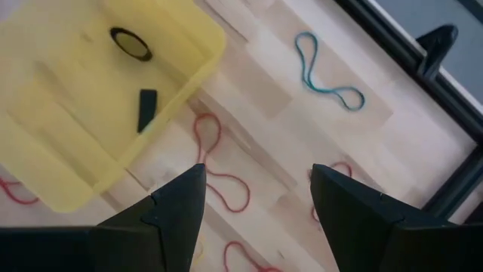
Question: Which side would I find the yellow bin at pixel (72, 80) on relative to my fingers, left or right?
Answer: left

Question: What movement along the gripper's own three axes takes its tips to the black frame rail at pixel (463, 180) (cm)? No need to be exact.
Answer: right: 28 centimetres / down: 11 centimetres / forward: 18 centimetres

Question: How far to go forward till I'm level with the yellow bin at pixel (72, 80) (cm)? No need to be exact.
Answer: about 22 centimetres

